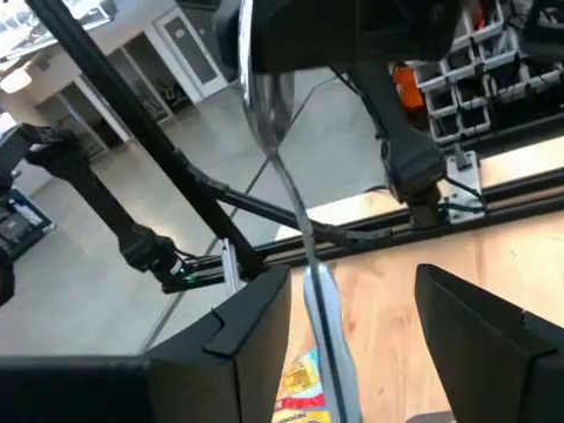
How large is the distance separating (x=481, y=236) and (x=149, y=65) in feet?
19.314

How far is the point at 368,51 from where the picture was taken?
0.368 ft

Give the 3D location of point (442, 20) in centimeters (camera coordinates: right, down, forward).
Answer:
(5.2, -6.2, 11.8)

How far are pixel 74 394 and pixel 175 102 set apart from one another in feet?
20.400

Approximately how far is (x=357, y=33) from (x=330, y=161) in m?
2.911

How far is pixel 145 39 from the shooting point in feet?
17.875

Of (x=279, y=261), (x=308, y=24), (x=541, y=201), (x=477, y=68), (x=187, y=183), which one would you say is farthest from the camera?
(x=477, y=68)

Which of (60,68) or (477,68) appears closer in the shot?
(477,68)

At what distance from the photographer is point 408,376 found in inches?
17.24

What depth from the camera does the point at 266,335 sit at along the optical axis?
0.250 ft

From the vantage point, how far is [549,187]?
20.44 inches

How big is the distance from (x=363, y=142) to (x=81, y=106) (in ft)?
14.283

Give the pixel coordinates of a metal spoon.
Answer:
[268, 113]

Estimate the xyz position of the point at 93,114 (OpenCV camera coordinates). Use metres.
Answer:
(-2.625, -1.357, 5.548)

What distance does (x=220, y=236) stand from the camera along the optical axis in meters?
0.732

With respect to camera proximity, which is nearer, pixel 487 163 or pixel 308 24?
pixel 308 24

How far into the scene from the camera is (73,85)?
211.04 inches

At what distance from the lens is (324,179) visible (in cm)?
278.8
